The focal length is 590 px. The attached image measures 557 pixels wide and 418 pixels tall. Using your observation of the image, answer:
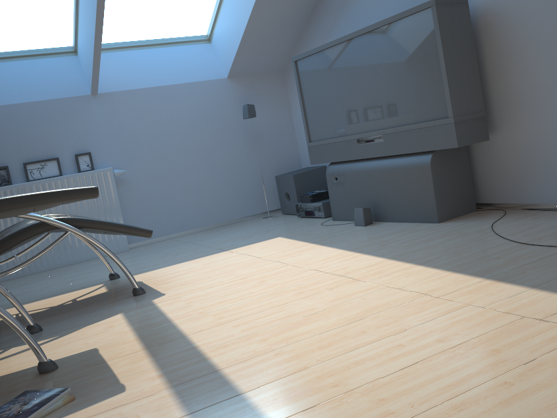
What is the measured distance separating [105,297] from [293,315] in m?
1.59

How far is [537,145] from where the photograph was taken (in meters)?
3.69

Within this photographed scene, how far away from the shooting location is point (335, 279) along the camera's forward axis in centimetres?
298

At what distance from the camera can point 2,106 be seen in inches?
204

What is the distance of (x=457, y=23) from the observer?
12.3ft

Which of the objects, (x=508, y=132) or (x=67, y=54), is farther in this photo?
(x=67, y=54)

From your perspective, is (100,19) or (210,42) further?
(210,42)

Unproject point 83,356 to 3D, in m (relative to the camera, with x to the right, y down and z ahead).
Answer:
(-0.82, 0.62, 2.49)

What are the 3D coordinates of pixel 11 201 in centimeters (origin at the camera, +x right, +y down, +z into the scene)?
(-107, -3, 236)

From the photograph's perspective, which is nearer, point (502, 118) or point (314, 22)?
point (502, 118)

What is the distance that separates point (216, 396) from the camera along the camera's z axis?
71.6 inches

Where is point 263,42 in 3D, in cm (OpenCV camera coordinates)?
(-15, -165, 578)

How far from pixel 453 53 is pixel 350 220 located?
5.30 ft

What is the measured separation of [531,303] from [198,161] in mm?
4317

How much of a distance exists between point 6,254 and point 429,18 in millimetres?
3929

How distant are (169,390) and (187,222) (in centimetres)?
406

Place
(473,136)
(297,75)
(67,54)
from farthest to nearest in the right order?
(67,54), (297,75), (473,136)

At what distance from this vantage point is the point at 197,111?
5.96 metres

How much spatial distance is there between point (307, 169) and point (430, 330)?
3.95 m

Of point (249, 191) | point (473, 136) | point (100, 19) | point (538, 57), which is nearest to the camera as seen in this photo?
point (538, 57)

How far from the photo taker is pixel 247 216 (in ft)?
20.4

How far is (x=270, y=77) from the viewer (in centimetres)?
632

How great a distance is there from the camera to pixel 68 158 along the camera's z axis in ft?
17.8
